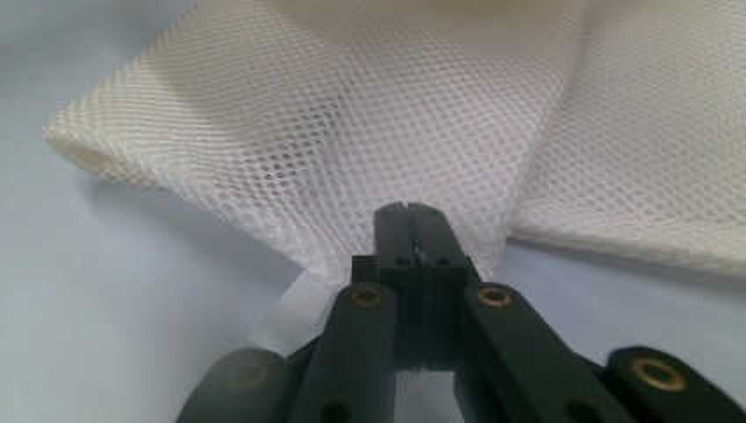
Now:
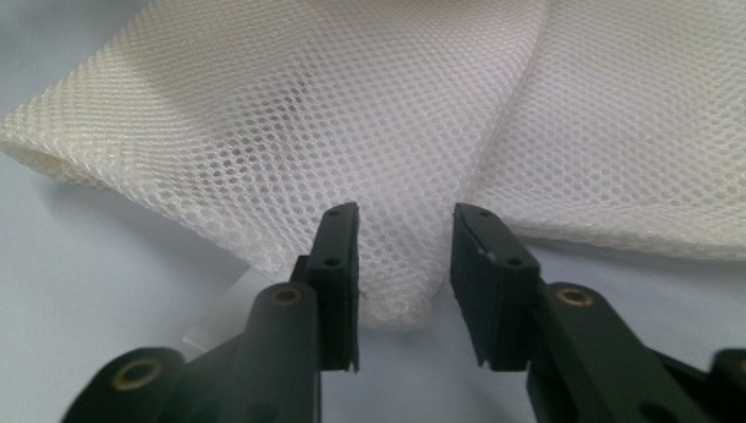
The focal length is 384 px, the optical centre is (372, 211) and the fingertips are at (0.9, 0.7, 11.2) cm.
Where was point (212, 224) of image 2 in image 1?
[268, 226]
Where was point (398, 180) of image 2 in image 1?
[445, 187]
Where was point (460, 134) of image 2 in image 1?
[506, 144]
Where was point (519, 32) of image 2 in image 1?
[559, 46]
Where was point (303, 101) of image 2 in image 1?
[349, 108]
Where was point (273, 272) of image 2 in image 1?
[327, 275]
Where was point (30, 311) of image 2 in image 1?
[73, 302]
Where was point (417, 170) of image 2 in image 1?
[465, 177]
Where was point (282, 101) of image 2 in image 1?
[328, 107]
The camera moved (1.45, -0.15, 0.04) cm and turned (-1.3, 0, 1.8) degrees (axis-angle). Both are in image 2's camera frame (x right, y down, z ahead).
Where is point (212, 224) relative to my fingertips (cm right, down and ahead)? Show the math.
Same point in image 1: (268, 226)
Lens distortion: small
Without the rotation = (268, 226) rotated by (1.3, 0, -1.8) degrees = (268, 221)
Shift in x = 268 - 212 = 56 px
Pixels from centre = 268 - 372 = -104 px
Depth = (focal length * move right - pixels from centre * move ahead) / shift = (384 * 1.45 - (-104) * 0.04) / 56 = (556.8 - (-4.16)) / 56 = 560.96 / 56 = 10.0 cm
Right of the camera = (x - centre x) * depth / focal length = (212 - 372) * 10.0 / 384 = -4.2 cm
Down from the camera = (y - centre y) * depth / focal length = (224 - 211) * 10.0 / 384 = 0.3 cm
Offset = (right, down, depth) - fingertips = (-4.2, 0.3, 10.0) - (0.9, 0.7, 11.2) = (-5.1, -0.4, -1.2) cm
Between the fingers? no
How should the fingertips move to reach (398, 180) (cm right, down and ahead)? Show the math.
Same point in image 1: (445, 187)
Lens distortion: small
Without the rotation = (445, 187) rotated by (1.3, 0, -1.8) degrees = (444, 176)
Shift in x = 444 - 398 = 46 px
Pixels from centre = 444 - 372 = 72 px
Depth = (focal length * move right - pixels from centre * move ahead) / shift = (384 * 1.45 - 72 * 0.04) / 46 = (556.8 - 2.88) / 46 = 553.92 / 46 = 12.0 cm
Right of the camera = (x - centre x) * depth / focal length = (398 - 372) * 12.0 / 384 = 0.8 cm
Down from the camera = (y - centre y) * depth / focal length = (180 - 211) * 12.0 / 384 = -1.0 cm
Offset = (right, down, depth) - fingertips = (0.8, -1.0, 12.0) - (0.9, 0.7, 11.2) = (-0.1, -1.7, 0.8) cm
Between the fingers? maybe
